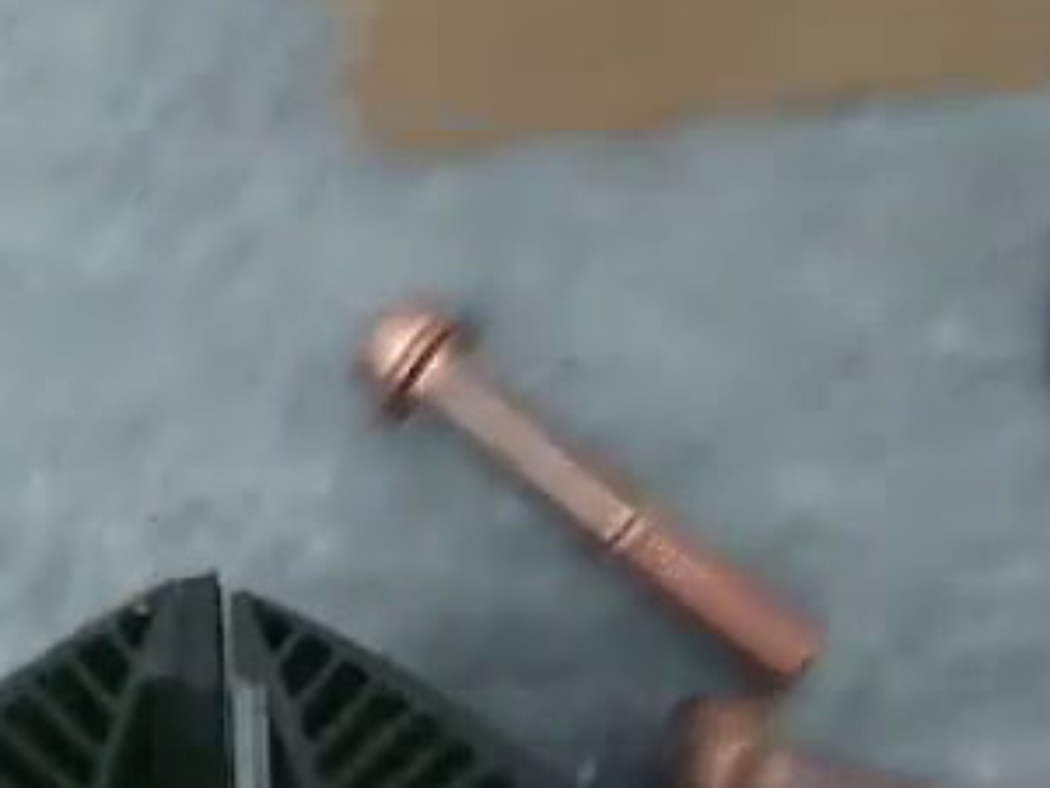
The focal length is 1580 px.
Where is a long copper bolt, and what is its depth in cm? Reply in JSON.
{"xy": [414, 355], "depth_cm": 22.5}
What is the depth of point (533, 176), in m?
0.268
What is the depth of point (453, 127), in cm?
26.3
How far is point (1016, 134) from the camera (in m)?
0.279
